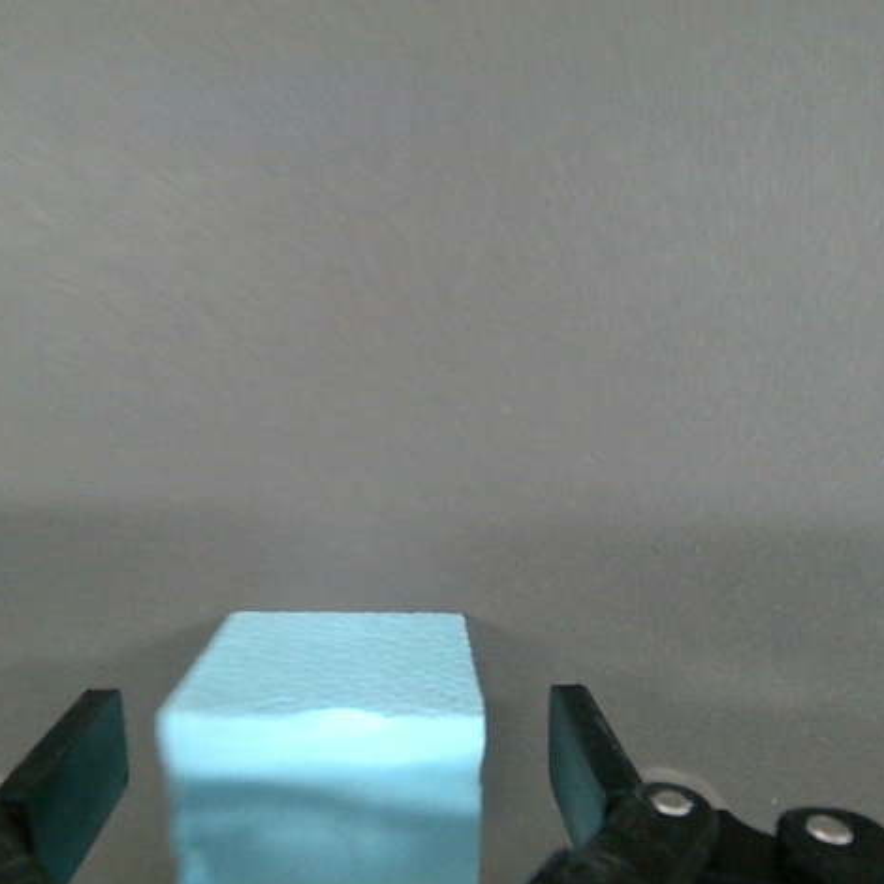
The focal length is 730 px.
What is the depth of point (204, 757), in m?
0.13
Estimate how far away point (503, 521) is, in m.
0.17
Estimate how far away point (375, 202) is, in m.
0.17
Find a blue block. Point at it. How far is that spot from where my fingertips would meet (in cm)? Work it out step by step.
Where the fingertips would meet: at (340, 735), depth: about 16.4 cm
Blue block: at (324, 734), depth: about 13.2 cm
Ahead = object depth - fingertip depth = 13.2 - 16.4 = -3.2 cm
Right of the fingertips: about -0.1 cm
Down from the fingertips: about -1.2 cm
Straight-line distance = sqrt(ahead^2 + right^2 + down^2) = sqrt((-3.2)^2 + (-0.1)^2 + (-1.2)^2) = 3.4 cm
